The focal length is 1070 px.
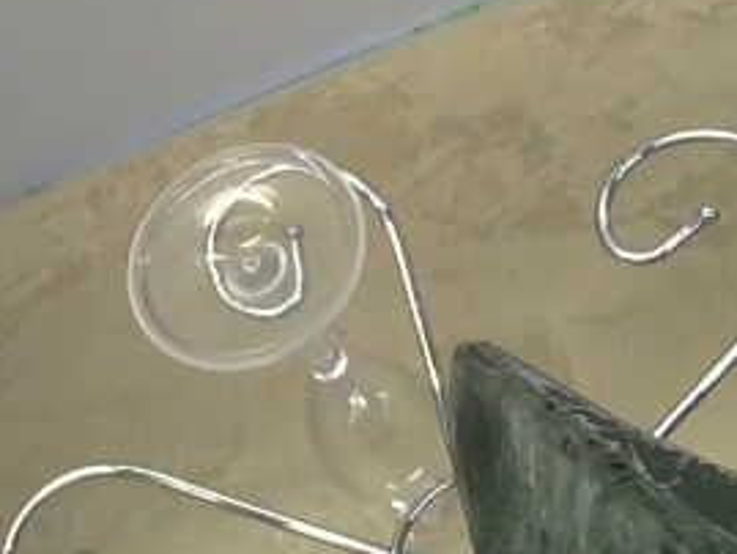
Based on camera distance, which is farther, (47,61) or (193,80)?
(193,80)

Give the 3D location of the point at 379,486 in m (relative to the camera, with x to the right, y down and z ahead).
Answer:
(0.004, 0.116, 0.615)

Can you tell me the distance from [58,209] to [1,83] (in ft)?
0.35

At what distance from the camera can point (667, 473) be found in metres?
0.10

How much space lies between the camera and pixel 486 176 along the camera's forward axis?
0.69 meters

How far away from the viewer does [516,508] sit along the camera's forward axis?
126mm

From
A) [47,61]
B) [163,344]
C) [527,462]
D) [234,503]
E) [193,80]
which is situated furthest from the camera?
[193,80]

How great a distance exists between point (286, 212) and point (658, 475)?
0.676ft

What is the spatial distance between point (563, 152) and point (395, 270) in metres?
0.13

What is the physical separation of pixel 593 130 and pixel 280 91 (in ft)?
0.69

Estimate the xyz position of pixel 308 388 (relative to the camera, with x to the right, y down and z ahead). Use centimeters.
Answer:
(-3.8, 6.5, 64.8)

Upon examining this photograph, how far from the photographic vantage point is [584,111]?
0.70m

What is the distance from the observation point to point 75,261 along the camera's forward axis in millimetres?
716

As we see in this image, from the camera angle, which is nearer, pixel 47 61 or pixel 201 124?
pixel 47 61

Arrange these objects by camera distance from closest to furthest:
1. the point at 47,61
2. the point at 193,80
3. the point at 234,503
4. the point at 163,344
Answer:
the point at 163,344, the point at 234,503, the point at 47,61, the point at 193,80

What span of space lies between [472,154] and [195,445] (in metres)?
0.25

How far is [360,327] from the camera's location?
2.165ft

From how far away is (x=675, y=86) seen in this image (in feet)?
2.28

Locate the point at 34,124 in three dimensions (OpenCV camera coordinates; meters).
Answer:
(-0.231, -0.105, 0.709)

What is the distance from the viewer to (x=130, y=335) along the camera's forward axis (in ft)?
2.24

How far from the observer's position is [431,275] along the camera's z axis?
26.24 inches

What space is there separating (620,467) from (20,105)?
25.72 inches

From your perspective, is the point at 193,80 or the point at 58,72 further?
the point at 193,80
